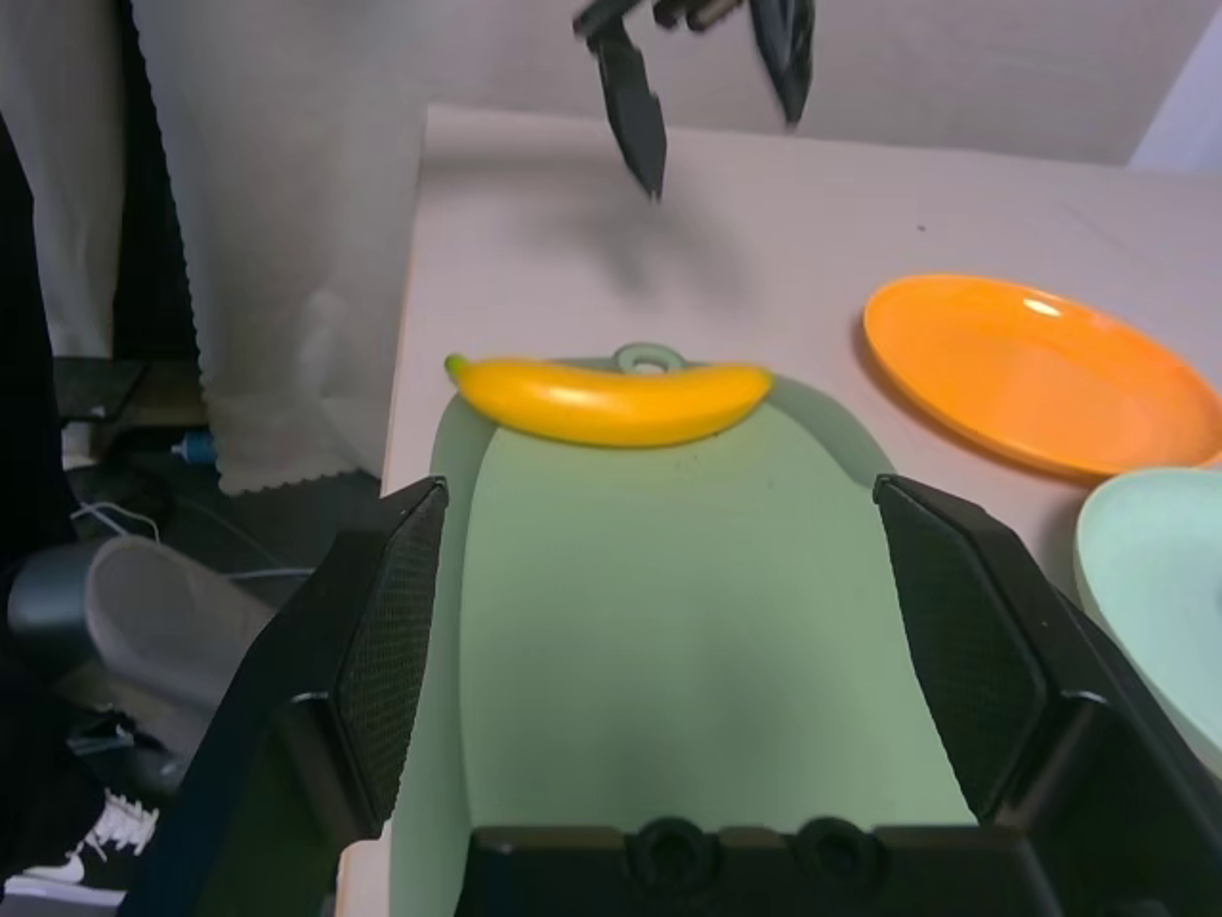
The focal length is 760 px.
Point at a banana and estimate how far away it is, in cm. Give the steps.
Pixel: (531, 396)
Edge pixels: (467, 399), (751, 408)
Size in pixels = √((751 − 467)² + (408 − 399)²) = 284 px
True size ≈ 13.3 cm
Depth = focal length × true size / size in pixels = 760 × 13.3 / 284 = 35.6 cm
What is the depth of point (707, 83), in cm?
85.1
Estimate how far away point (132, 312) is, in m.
1.018
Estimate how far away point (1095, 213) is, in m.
0.635
